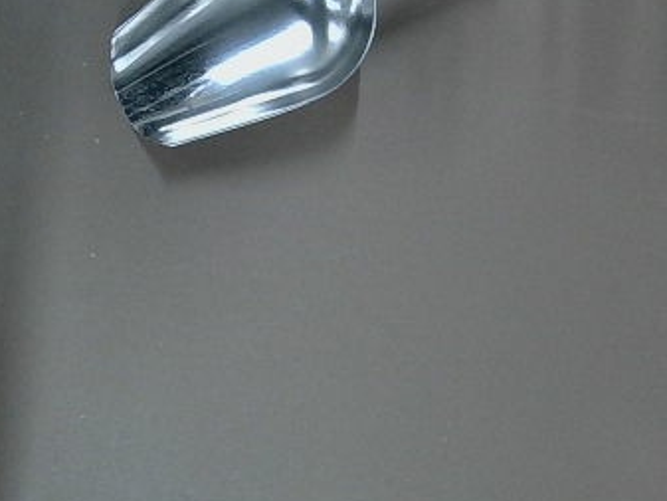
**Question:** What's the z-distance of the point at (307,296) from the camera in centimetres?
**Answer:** Approximately 50.9 centimeters.

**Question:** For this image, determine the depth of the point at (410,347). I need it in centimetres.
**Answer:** Approximately 51.7 centimeters.

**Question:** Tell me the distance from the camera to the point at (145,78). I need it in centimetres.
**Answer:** Approximately 48.2 centimeters.

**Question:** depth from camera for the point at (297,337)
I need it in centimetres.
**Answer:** Approximately 50.7 centimeters.

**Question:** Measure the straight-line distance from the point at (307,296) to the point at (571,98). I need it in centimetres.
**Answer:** Approximately 19.0 centimeters.

